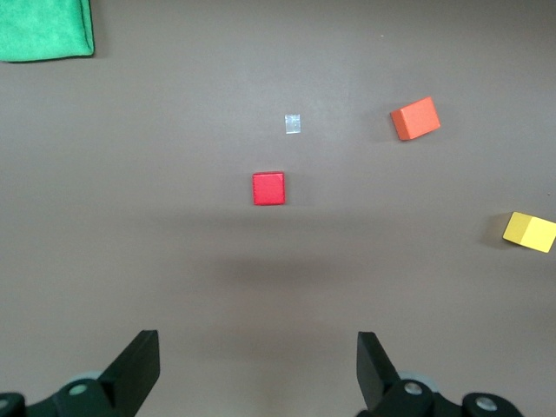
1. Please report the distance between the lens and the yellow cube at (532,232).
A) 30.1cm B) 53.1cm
B
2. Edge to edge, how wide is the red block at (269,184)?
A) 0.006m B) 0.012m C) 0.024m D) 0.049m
D
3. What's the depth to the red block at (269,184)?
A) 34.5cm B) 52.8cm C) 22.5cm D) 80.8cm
B
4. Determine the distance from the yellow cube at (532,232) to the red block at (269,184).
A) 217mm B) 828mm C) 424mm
C
